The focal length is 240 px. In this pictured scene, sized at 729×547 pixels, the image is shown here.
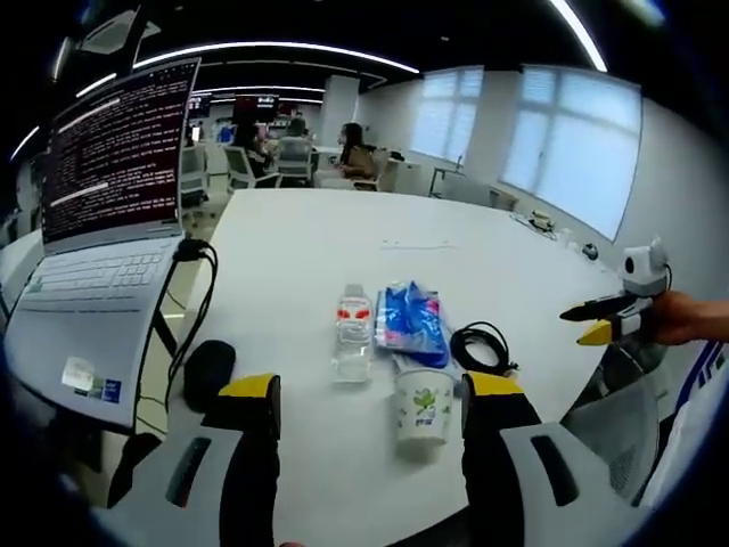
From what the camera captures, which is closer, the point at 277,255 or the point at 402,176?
the point at 277,255

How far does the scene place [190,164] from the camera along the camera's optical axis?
1.851 metres

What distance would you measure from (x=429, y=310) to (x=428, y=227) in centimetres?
51.4

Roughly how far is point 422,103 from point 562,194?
328.4 cm

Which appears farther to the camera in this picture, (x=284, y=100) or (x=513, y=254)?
(x=284, y=100)

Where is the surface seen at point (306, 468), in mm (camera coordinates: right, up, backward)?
(-65, -197, -174)

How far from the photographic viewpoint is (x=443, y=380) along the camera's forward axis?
238mm

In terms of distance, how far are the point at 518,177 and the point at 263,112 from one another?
338.8cm

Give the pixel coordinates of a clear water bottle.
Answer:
(352, 334)

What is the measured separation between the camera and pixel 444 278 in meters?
0.552

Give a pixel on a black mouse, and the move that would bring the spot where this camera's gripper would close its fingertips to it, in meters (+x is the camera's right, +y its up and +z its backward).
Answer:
[209, 370], offset (-0.191, -0.067, -0.096)

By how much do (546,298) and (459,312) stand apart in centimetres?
35.8

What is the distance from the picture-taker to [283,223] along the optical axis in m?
0.659

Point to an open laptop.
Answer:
(107,215)

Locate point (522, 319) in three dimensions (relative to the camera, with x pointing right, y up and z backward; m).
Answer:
(0.339, -0.107, -0.459)

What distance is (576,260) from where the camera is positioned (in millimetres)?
1039

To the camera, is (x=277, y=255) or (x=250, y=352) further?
(x=277, y=255)

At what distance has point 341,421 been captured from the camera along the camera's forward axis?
23.3 cm

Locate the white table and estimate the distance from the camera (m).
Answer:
[343,245], 0.603 m

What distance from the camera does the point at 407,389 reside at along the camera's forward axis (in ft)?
0.774

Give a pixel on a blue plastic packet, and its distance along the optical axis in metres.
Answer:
(409, 325), 0.337 metres

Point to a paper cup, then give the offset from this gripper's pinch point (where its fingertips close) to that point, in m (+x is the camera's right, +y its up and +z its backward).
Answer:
(422, 407), offset (0.053, -0.086, -0.088)

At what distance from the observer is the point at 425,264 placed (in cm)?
59.1
